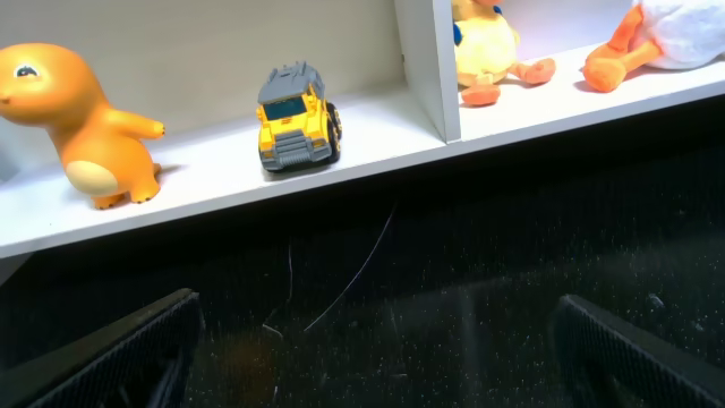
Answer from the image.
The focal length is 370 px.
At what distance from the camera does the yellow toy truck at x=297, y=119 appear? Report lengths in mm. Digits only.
287
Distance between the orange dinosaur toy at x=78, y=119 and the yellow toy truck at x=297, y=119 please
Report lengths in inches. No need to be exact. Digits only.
7
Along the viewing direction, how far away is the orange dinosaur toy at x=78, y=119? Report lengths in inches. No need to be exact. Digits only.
11
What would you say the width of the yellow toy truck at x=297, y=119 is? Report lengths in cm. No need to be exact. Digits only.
7
